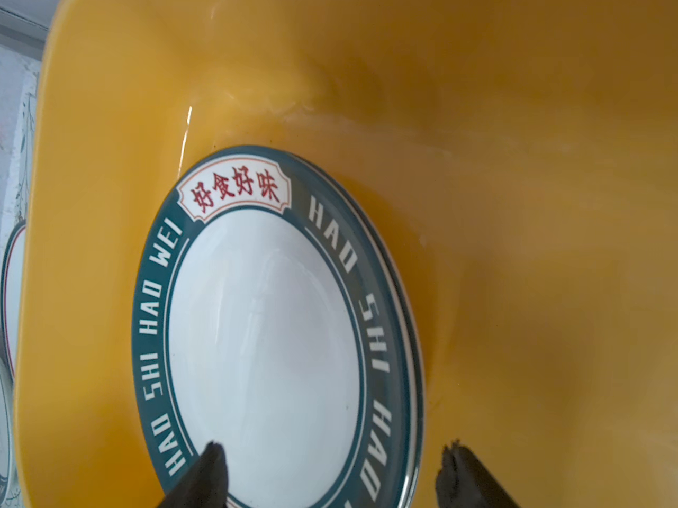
vertical gripper jog to the yellow plastic bin at (548,120) in wrist frame:
0.076 metres up.
tool tip to the teal-rimmed plate at (269,339) along axis:
0.070 metres.
the yellow plastic bin at (548,120) side relative to gripper (left/right):
Right.
the yellow plastic bin at (548,120) along-axis offset from the gripper tips:
0.047 metres.
